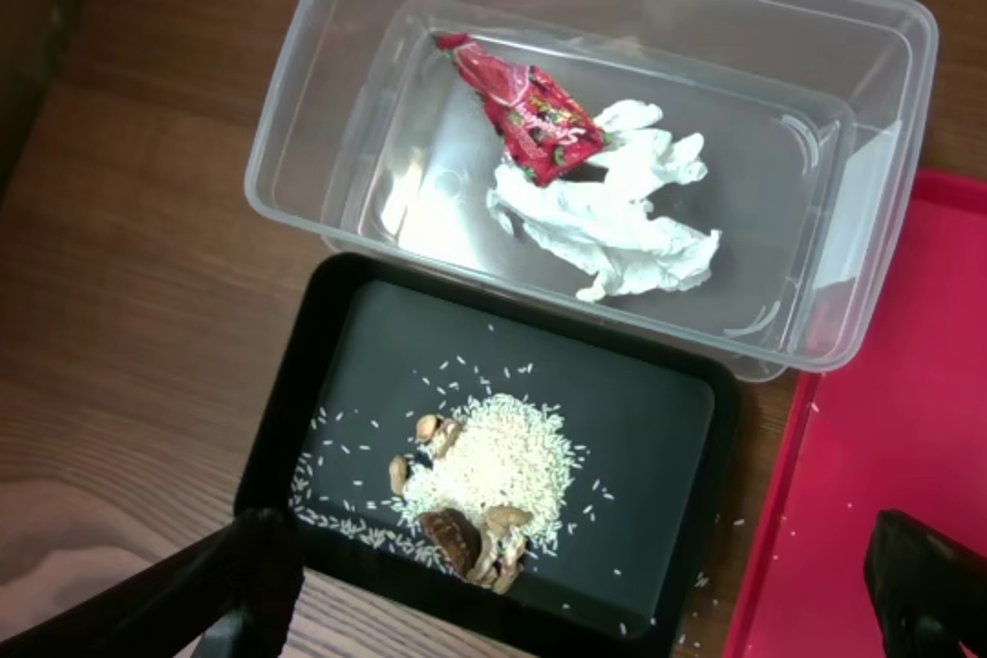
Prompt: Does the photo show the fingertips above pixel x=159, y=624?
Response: Yes.

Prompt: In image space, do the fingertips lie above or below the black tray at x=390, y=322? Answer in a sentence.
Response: In the photo, the fingertips are below the black tray at x=390, y=322.

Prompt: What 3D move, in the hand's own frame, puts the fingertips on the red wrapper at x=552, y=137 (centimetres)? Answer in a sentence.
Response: I'd say 1.9 centimeters to the left, 1.8 centimeters up and 30.6 centimeters forward.

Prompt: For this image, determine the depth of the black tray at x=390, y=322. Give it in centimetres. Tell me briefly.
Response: About 39.3 centimeters.

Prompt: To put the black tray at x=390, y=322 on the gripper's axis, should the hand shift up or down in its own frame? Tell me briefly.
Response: You'd move down.

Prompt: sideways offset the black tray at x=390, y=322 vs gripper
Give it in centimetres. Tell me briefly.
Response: Should be 12.8 centimeters to the left.

